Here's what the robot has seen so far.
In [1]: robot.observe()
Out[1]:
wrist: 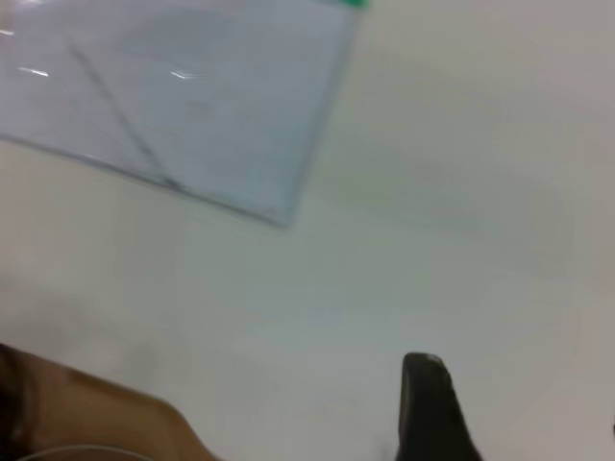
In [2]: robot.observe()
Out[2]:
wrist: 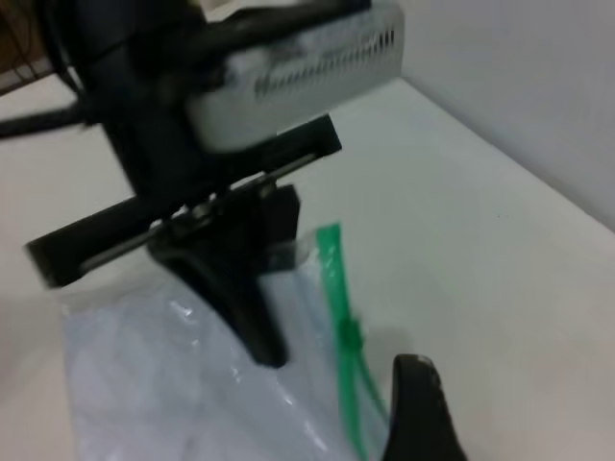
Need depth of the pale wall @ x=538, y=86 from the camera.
Its depth is about 46.1 cm.
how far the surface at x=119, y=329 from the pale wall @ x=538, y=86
My estimate is 37.7 cm.
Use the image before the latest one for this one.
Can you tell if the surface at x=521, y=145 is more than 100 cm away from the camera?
no
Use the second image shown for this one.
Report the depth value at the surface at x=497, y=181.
I'd say 49.7 cm.
